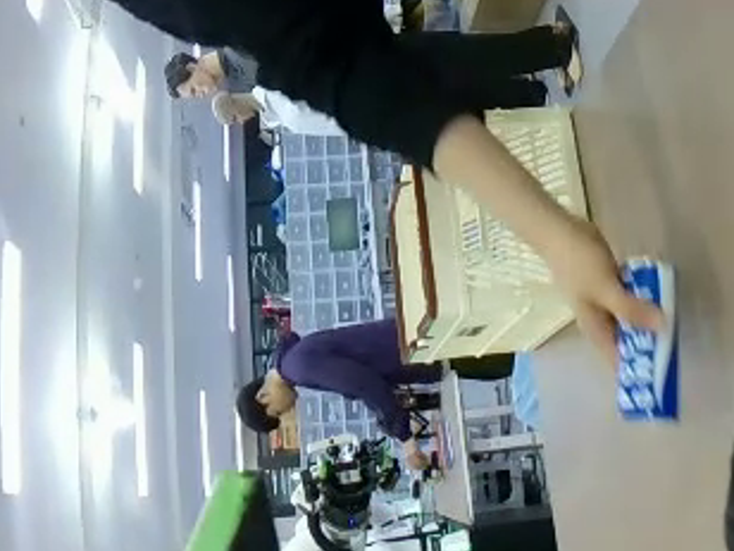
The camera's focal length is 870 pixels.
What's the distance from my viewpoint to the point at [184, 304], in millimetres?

The depth is 4943 mm.

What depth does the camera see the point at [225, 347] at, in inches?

Around 195.7 in.

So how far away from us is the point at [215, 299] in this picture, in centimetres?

About 497.3 cm.

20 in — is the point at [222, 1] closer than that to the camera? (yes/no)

no

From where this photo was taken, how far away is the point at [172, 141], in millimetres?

4926 mm or so.

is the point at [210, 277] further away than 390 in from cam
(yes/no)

no

